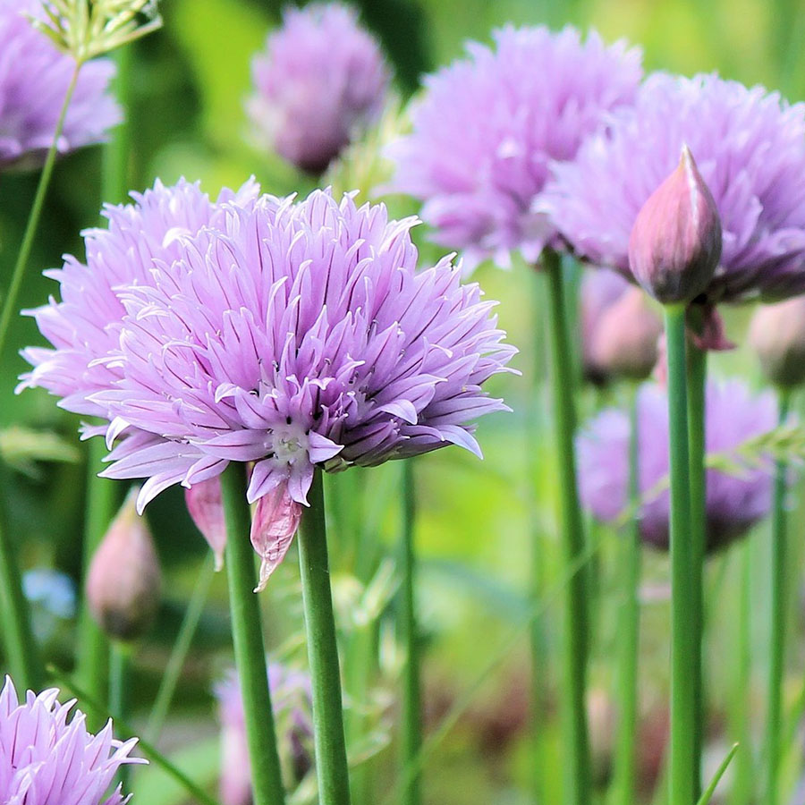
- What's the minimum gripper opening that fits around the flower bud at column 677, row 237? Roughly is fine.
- Approximately 1 cm.
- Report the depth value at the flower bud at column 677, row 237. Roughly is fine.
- Approximately 18 cm.
